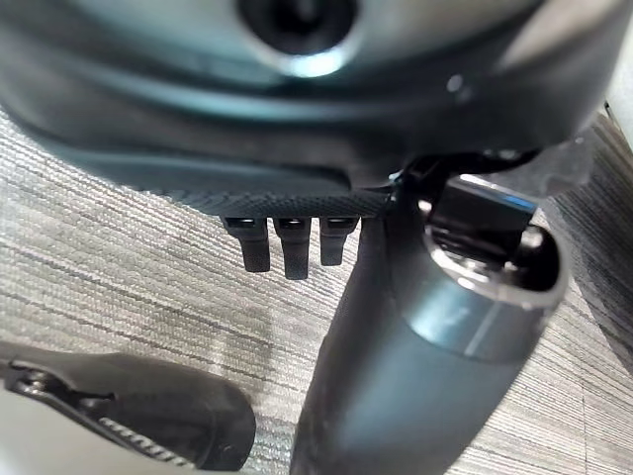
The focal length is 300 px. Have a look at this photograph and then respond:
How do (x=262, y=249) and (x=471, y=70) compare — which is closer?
(x=471, y=70)

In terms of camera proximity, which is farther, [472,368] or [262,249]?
[262,249]

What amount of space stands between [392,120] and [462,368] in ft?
0.168

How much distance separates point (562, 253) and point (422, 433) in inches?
2.09

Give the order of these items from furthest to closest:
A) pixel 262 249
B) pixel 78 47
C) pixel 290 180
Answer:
pixel 262 249 → pixel 290 180 → pixel 78 47

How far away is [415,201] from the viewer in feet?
0.219

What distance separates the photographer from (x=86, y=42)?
4.2 cm

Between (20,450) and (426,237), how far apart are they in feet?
0.381

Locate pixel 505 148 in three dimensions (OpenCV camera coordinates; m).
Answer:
(0.033, -0.020, 0.057)

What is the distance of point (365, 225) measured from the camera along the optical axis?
8.6 cm

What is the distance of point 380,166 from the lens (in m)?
0.061

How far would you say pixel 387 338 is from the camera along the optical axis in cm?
6.9

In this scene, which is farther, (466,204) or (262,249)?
(262,249)

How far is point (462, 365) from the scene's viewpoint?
63mm

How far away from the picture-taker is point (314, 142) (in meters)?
0.055

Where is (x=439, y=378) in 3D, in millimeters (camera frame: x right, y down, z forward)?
(23, 27, 66)

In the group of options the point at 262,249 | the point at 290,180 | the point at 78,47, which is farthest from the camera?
the point at 262,249

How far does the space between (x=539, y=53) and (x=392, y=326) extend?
0.176 feet

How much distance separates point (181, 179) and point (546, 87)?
0.067m

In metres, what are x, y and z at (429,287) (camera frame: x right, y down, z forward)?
(0.020, 0.007, 0.061)

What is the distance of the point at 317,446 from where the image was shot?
97 mm

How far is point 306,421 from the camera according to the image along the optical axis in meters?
0.106
